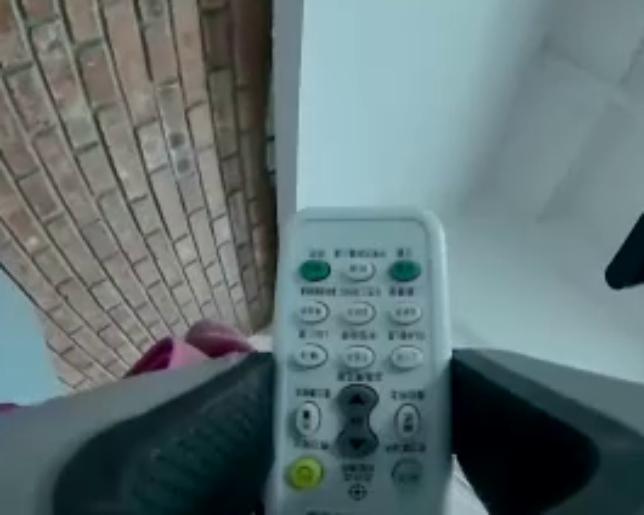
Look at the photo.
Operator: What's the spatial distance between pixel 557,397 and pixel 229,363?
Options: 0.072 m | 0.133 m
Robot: 0.072 m
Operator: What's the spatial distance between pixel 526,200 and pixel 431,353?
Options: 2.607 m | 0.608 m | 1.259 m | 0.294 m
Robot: 2.607 m
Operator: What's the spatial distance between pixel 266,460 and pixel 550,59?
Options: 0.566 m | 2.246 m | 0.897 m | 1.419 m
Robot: 2.246 m
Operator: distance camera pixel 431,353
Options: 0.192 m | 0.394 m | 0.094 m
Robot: 0.094 m
